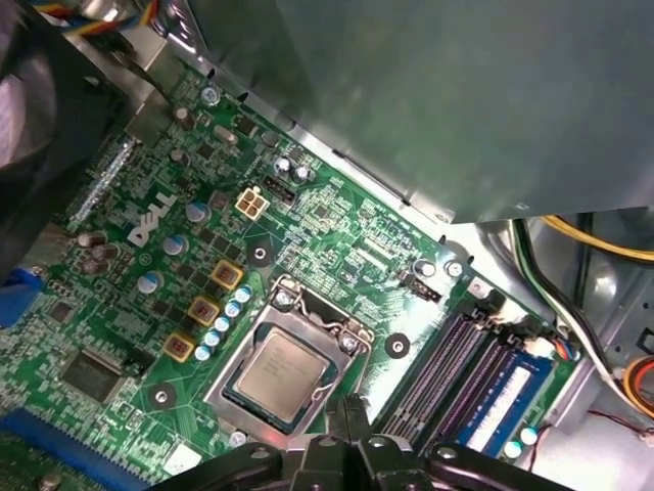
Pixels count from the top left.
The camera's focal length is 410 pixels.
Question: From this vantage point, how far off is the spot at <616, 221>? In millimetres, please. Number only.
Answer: 207

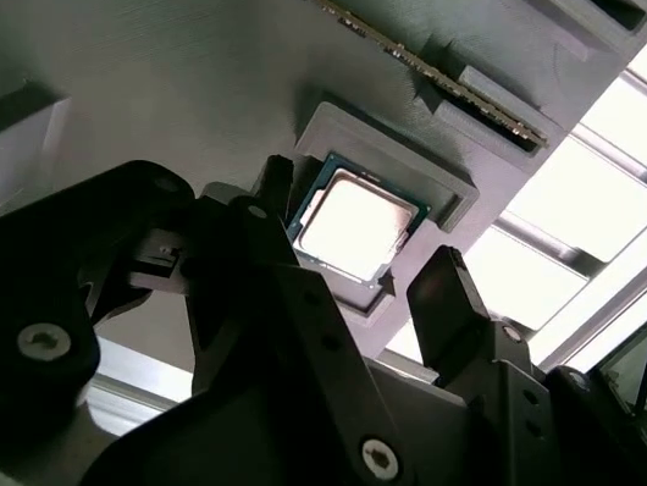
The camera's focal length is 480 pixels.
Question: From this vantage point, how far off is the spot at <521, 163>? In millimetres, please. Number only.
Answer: 134

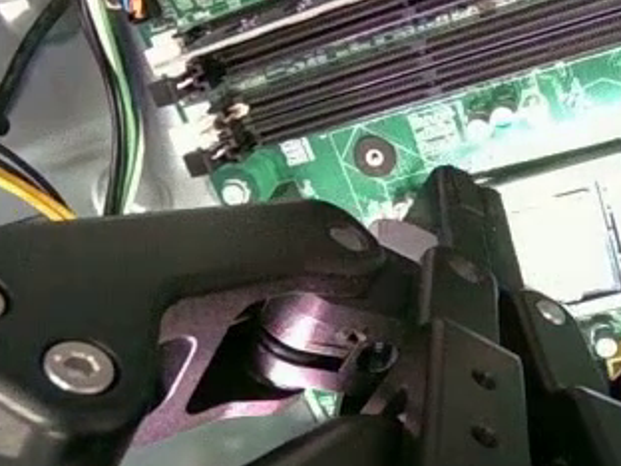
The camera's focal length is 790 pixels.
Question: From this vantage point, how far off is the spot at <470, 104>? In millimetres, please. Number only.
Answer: 206

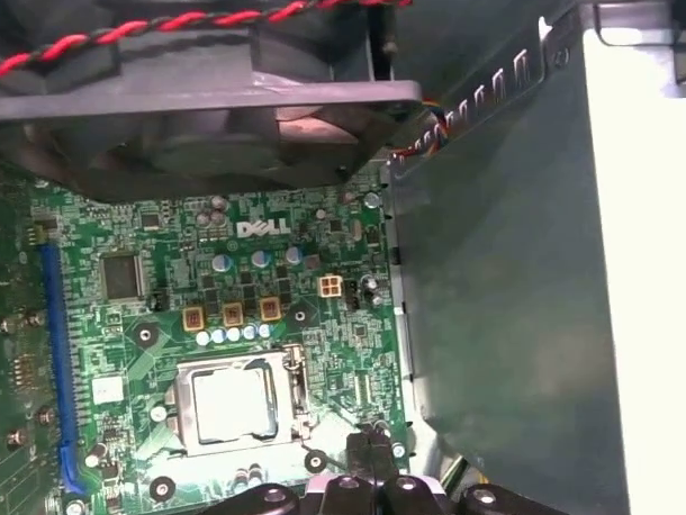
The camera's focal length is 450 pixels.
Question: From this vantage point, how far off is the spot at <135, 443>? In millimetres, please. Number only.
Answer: 211

